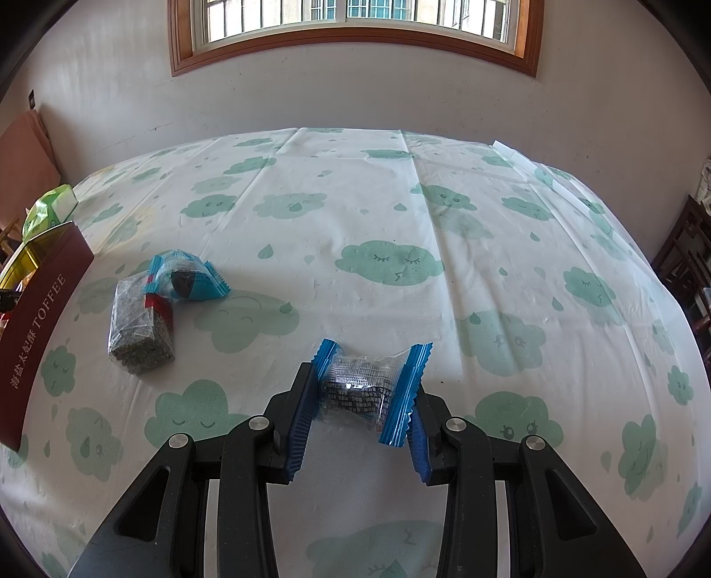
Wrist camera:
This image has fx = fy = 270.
1. Find the depth of the spot at pixel column 394, row 254. Round it.
19 cm
2. Give me the range from the camera to the spot at pixel column 226, row 264. Round it.
18 cm
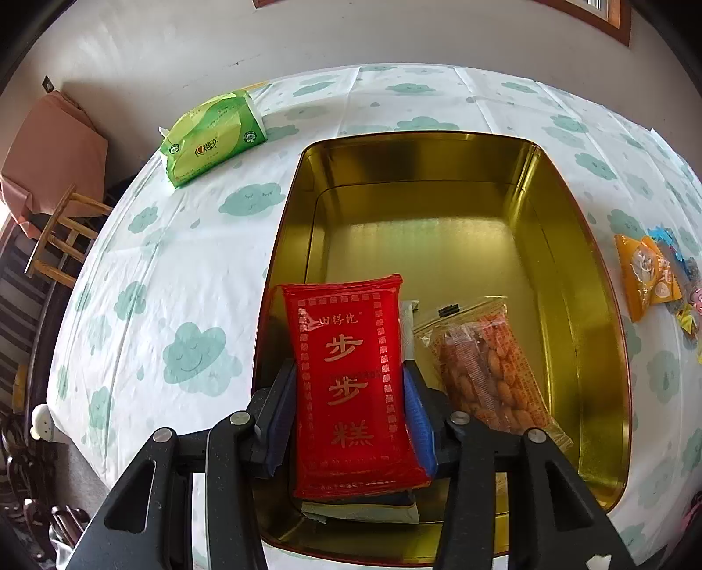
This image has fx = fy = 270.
3. Find the depth of the spot at pixel column 445, row 108. Round it.
25 cm
4. Give me the range from the camera to the spot at pixel column 503, row 272. Round it.
16 cm
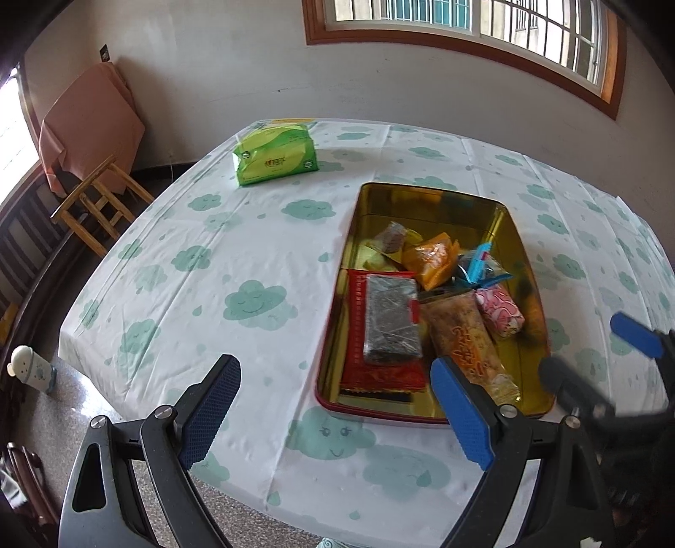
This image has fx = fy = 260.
5. Find the depth of the spot at pixel column 533, row 148. Round it.
84 cm
6. Give me the range from the camera to the spot at pixel column 299, row 160. Round it.
37 cm
